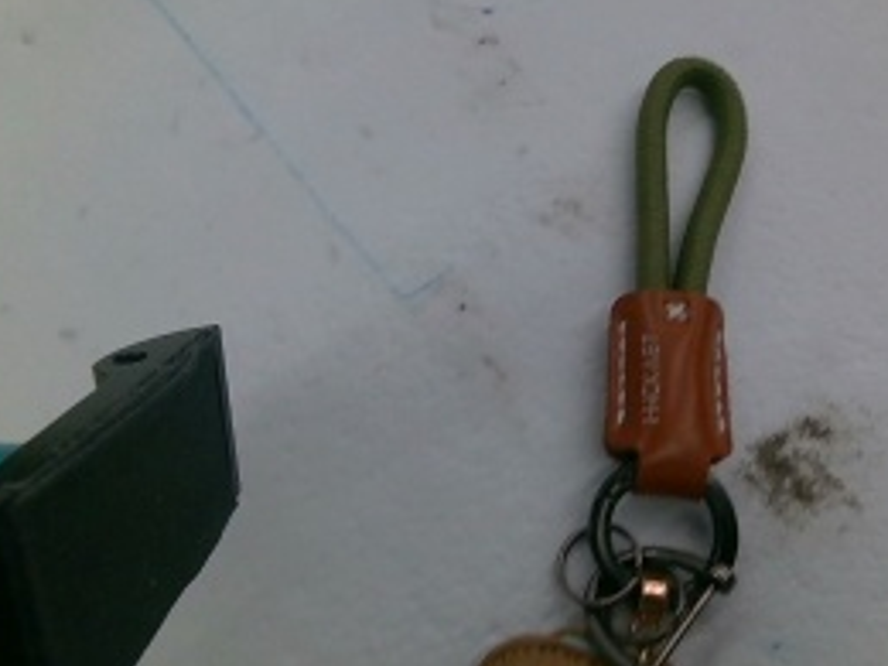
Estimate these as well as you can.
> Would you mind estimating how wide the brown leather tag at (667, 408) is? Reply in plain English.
Just about 22 mm.
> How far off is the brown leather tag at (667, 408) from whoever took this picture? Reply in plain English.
The brown leather tag at (667, 408) sits about 137 mm away.
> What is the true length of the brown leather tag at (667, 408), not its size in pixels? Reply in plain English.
39 mm.
